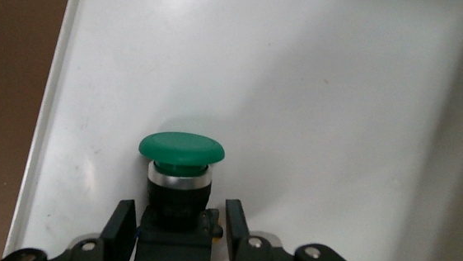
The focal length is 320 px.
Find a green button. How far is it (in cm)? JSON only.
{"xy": [178, 153], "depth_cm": 13.6}
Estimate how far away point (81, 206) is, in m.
0.17
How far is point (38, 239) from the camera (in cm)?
16.7
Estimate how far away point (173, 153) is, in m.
0.14
